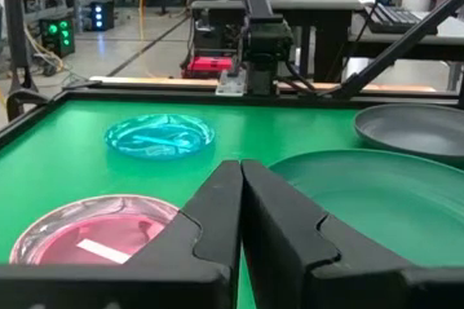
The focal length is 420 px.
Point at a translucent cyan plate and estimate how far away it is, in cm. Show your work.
Position in the image: (164, 136)
Endpoints: (105, 137), (213, 137)
Apparent size = 213 - 105 = 108 px
Actual size ≈ 16.3 cm
Depth = focal length * actual size / apparent size = 420 * 16.3 / 108 = 63.4 cm
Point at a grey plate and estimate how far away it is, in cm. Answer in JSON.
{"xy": [440, 133], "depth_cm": 64.5}
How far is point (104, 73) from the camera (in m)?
3.829
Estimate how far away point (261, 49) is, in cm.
75.2
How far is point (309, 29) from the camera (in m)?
1.130
